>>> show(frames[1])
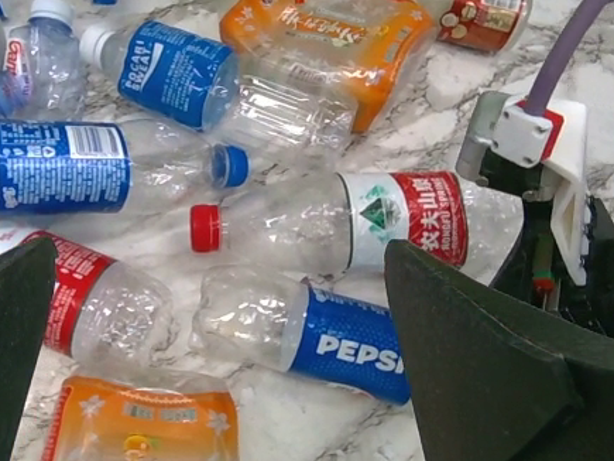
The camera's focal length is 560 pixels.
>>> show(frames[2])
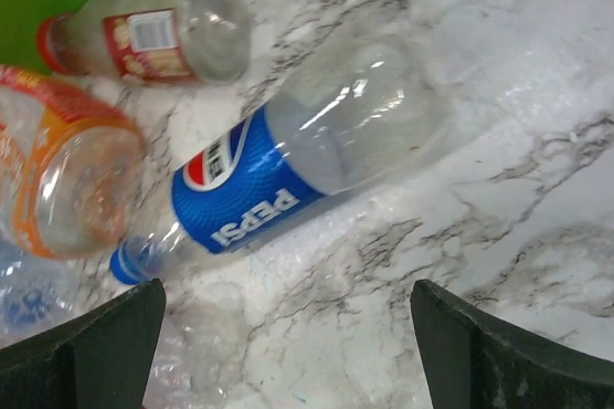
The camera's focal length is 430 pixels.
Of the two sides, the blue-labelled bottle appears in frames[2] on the left.
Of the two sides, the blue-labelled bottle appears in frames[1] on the left.
